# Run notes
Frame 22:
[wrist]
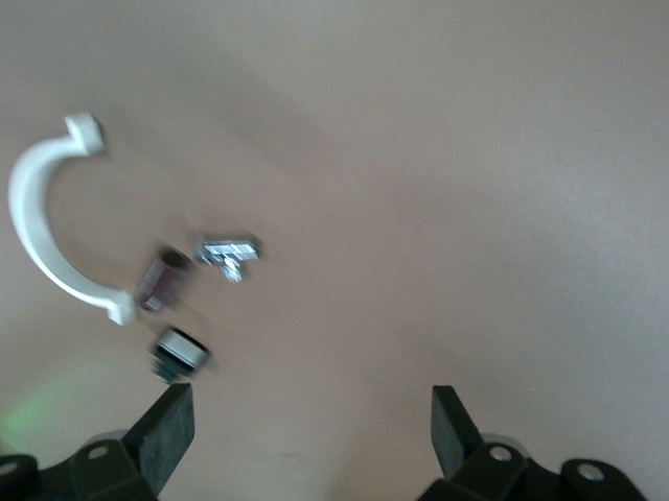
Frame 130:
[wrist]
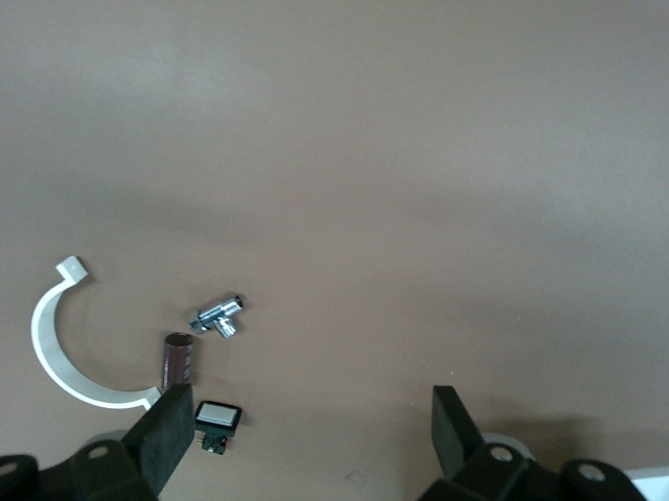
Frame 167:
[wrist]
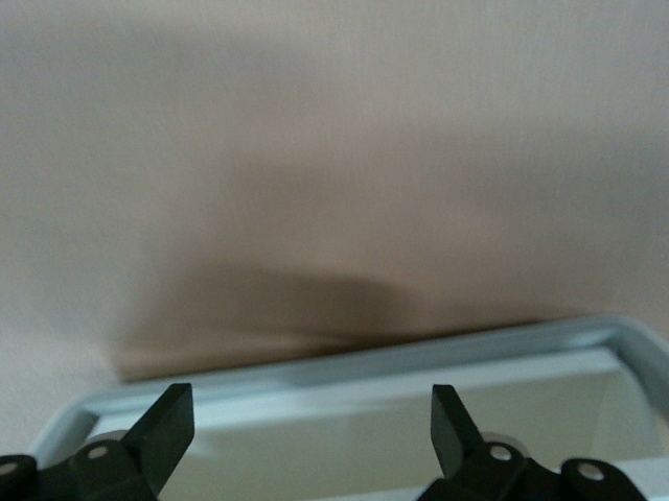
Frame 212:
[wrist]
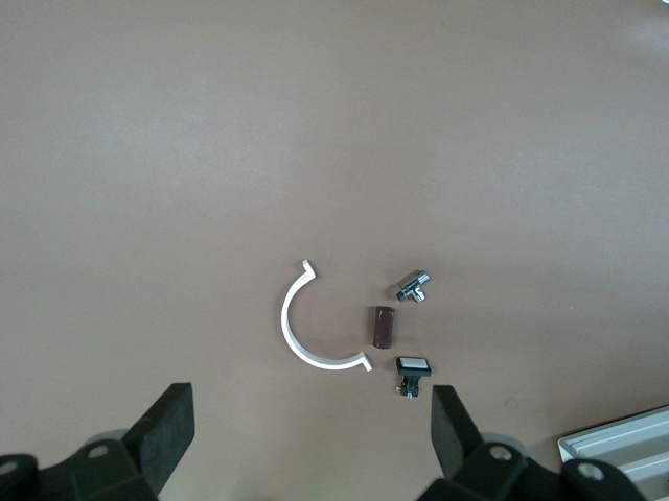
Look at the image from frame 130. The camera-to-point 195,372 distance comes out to 46.9 cm.
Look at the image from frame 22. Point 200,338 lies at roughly 43.1 cm from the camera.
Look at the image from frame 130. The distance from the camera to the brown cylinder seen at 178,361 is 43.9 cm.
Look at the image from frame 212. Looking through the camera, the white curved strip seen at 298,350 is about 62.7 cm away.
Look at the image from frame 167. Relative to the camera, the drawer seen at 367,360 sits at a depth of 19.5 cm.
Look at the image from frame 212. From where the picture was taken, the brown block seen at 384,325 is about 62.3 cm away.
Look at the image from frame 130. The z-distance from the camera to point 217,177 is 40.5 cm.
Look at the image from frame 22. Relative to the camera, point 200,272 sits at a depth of 40.1 cm.
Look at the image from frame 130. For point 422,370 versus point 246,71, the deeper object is point 422,370.
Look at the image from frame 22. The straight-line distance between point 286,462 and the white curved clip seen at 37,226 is 37.5 cm.
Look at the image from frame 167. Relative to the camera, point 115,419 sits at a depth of 19.7 cm.
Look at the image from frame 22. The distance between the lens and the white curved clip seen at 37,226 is 40.0 cm.
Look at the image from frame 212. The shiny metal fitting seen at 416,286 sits 62.2 cm from the camera.
